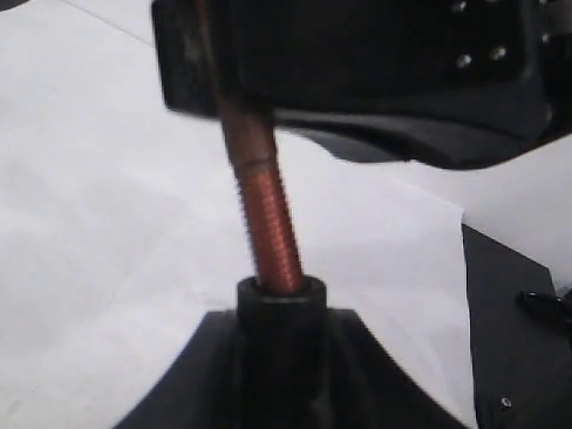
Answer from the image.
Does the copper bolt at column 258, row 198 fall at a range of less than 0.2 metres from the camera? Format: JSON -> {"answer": true}
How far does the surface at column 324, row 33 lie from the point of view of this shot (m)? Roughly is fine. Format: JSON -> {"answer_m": 0.09}
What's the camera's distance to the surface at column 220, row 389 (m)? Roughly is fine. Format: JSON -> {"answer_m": 0.09}
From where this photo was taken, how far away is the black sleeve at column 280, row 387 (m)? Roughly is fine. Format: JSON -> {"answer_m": 0.10}
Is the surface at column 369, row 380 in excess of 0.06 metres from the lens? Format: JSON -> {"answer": true}
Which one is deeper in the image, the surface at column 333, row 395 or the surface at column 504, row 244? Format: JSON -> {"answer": "surface at column 504, row 244"}
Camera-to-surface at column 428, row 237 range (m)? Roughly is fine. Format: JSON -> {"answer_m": 0.61}
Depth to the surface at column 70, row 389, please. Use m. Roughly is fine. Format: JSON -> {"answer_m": 0.34}
